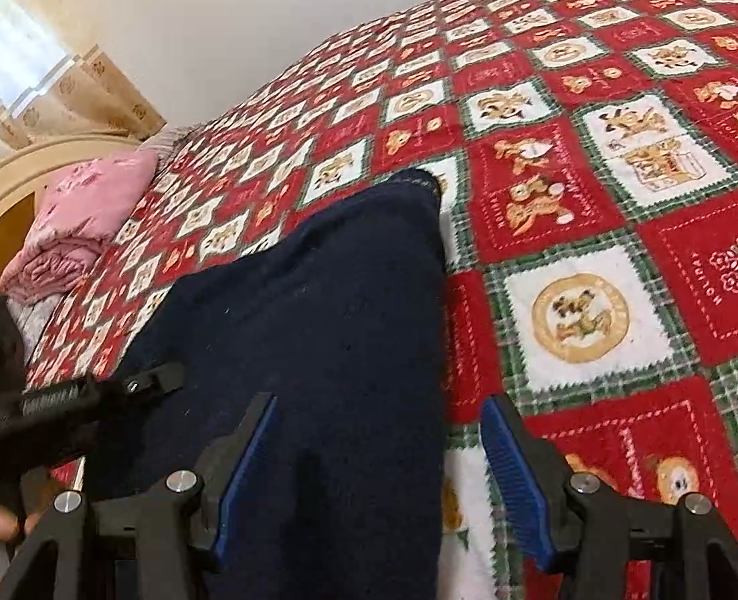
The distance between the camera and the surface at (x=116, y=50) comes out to 153.3 centimeters.
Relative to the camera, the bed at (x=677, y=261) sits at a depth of 16.6 centimeters.
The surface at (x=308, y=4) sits 158.3 centimeters from the camera.
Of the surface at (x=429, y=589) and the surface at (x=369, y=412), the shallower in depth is the surface at (x=429, y=589).
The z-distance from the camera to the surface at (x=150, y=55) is 160.6 centimeters.
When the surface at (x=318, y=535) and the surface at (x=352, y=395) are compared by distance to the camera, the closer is the surface at (x=318, y=535).
